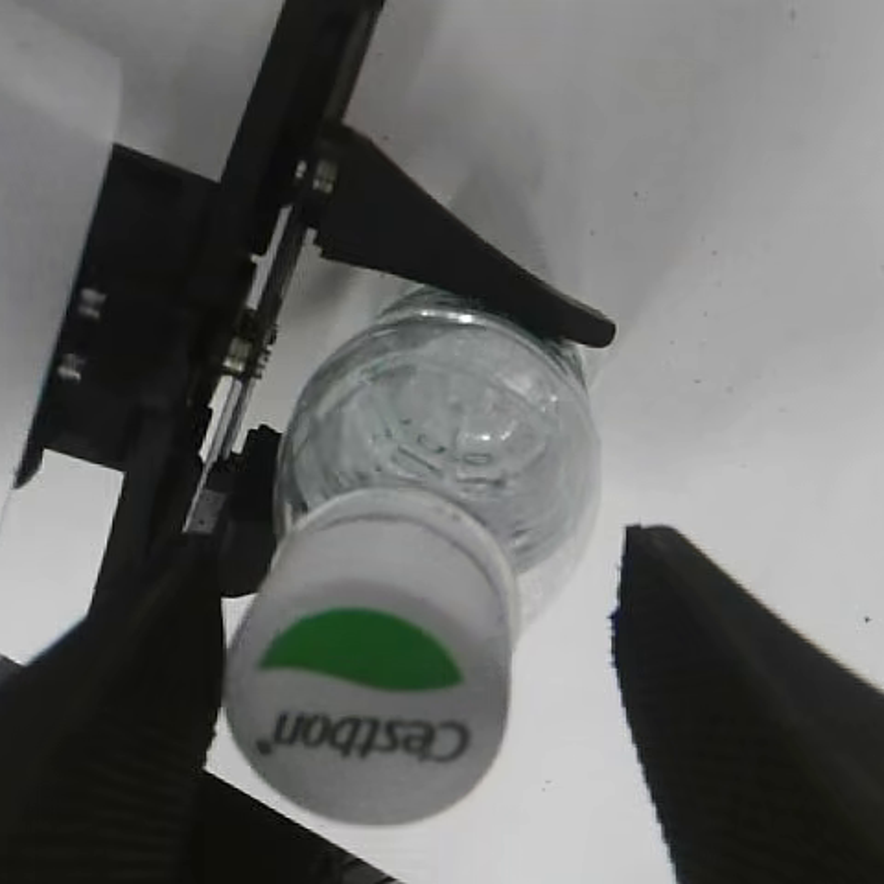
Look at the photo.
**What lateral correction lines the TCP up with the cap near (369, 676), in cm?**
left by 0.6 cm

